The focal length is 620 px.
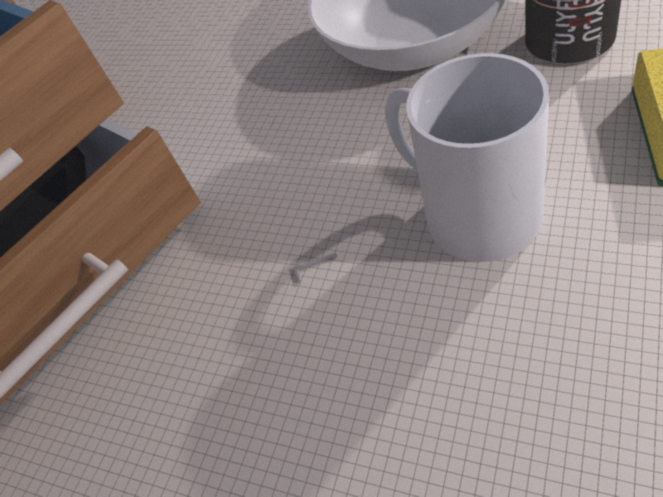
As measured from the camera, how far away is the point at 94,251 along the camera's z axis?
1.471 ft

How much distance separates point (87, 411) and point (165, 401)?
0.06 meters

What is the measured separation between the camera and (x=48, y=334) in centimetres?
40.5

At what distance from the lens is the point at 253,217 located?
0.51m

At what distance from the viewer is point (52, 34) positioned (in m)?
0.39

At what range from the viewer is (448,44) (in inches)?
19.87

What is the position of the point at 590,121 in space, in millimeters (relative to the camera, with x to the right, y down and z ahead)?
(200, -98, 483)

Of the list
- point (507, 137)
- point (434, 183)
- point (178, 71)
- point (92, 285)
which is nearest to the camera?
point (507, 137)

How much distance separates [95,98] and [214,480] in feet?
0.88

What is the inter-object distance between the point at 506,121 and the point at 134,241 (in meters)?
0.28

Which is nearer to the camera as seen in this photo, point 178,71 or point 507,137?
point 507,137

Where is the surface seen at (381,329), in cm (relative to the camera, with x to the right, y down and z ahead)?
(3.4, 5.4, 41.8)

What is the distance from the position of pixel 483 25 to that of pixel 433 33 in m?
0.09

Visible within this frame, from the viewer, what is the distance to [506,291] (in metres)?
0.41

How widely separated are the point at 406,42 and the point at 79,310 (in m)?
0.38

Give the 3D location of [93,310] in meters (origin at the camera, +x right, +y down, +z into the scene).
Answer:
(-0.179, 0.046, 0.468)

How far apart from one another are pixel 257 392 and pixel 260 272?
9.7cm

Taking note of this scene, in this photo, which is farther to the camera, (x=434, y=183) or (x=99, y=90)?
(x=99, y=90)

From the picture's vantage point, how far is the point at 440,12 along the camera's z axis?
60.5 centimetres

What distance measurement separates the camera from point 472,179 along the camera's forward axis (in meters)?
0.36

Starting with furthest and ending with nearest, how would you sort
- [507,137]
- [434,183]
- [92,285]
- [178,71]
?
[178,71] → [92,285] → [434,183] → [507,137]

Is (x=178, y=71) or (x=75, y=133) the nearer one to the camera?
(x=75, y=133)

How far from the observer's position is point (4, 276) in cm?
40.1
